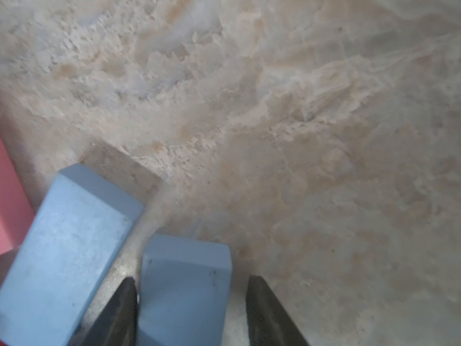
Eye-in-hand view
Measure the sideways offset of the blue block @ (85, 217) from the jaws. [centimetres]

3.5 left

